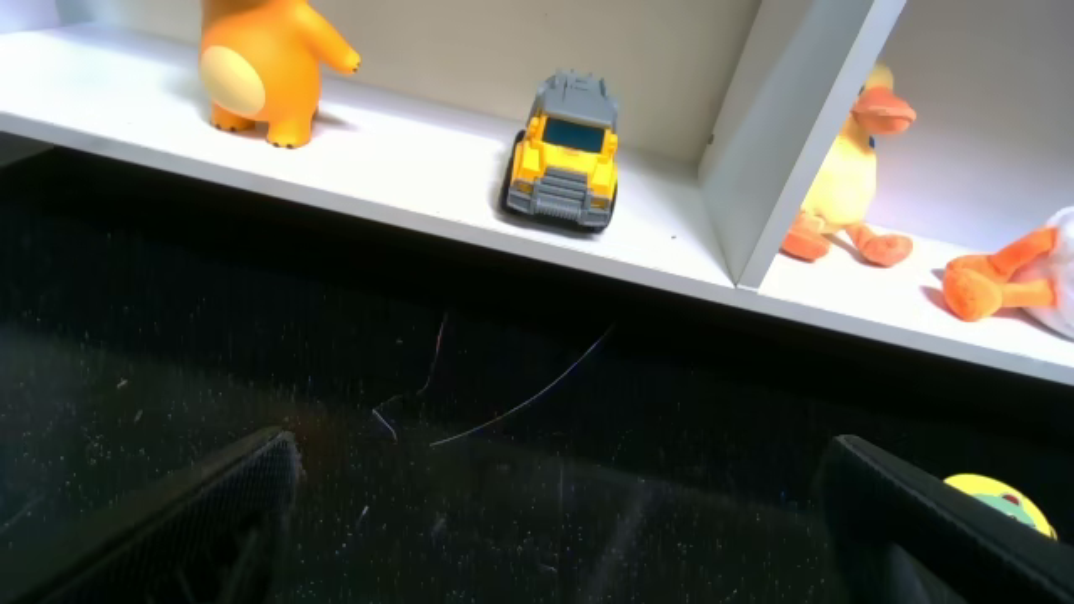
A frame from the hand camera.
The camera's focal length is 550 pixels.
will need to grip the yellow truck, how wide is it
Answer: Approximately 2.2 inches
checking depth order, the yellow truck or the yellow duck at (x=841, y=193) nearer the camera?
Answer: The yellow truck
